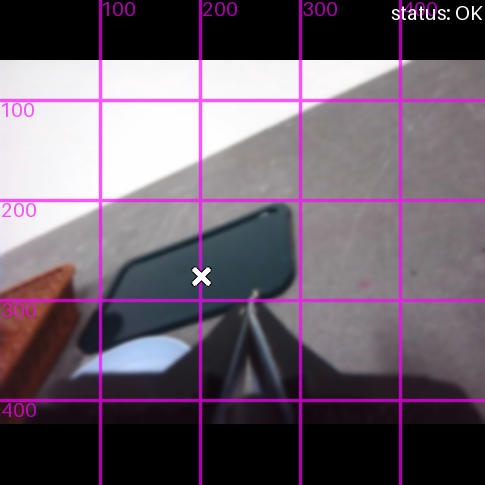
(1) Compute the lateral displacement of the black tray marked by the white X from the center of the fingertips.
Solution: Around 54 millimetres to the left.
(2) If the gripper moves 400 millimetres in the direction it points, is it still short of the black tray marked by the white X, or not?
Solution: No.
